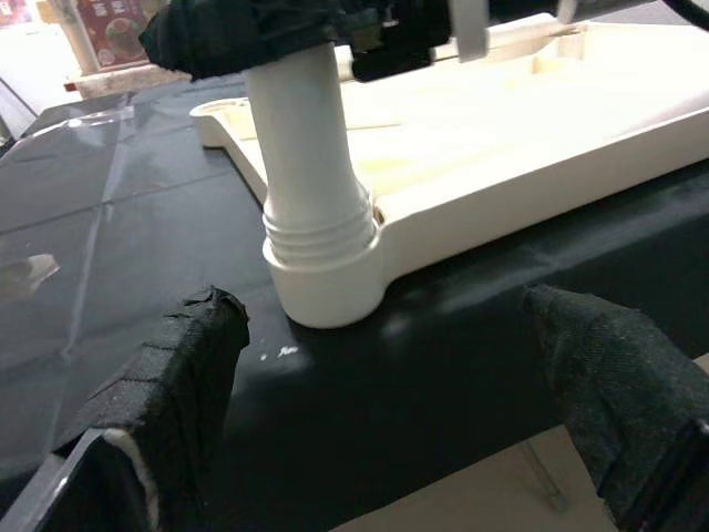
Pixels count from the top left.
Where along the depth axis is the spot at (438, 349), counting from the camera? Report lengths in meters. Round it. It's roughly 0.20 meters from the lens.
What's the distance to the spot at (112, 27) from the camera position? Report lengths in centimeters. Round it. 111 centimeters, roughly.
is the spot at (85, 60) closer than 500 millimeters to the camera No
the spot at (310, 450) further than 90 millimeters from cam Yes
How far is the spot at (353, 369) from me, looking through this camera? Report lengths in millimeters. 189 millimeters or so.
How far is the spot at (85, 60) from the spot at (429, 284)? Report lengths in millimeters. It comes to 1266 millimeters.
